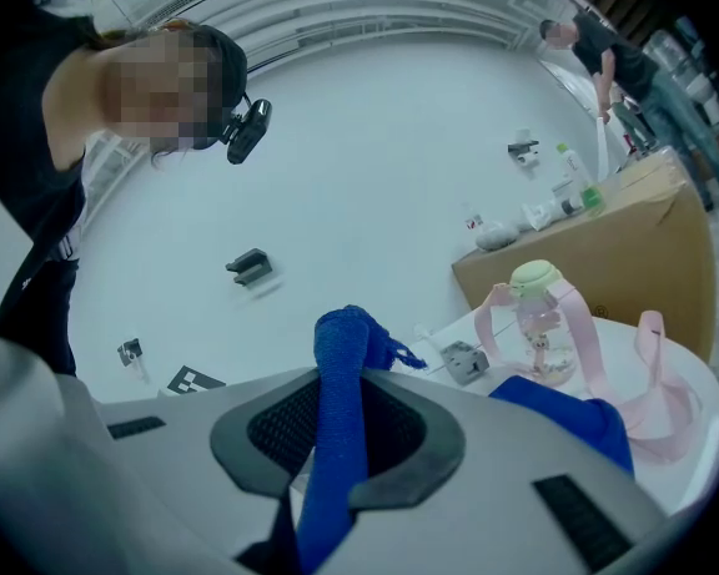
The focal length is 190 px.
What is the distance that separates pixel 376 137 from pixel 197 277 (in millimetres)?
1233

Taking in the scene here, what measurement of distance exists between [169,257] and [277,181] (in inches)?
31.76

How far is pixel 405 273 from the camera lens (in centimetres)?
82.5

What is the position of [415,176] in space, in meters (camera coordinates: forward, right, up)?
(0.849, 0.289, 0.557)

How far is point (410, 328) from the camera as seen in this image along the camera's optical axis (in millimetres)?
820

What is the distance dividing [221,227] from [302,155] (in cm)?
58.3

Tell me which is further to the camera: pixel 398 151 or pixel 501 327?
pixel 398 151

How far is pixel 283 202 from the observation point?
82.4 centimetres

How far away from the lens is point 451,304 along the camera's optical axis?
827 millimetres

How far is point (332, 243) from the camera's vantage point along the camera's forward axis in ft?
2.69

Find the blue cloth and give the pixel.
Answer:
[335,424]

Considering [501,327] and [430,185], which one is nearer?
[501,327]

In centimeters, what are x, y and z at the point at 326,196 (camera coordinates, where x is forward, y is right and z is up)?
(83.1, -15.5, 43.7)

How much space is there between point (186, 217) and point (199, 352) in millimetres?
787

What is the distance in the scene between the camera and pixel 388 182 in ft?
2.77

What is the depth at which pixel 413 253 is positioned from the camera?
829 mm

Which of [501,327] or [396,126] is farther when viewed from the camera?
[396,126]

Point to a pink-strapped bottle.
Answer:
(534, 324)

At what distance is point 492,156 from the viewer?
87.2 centimetres
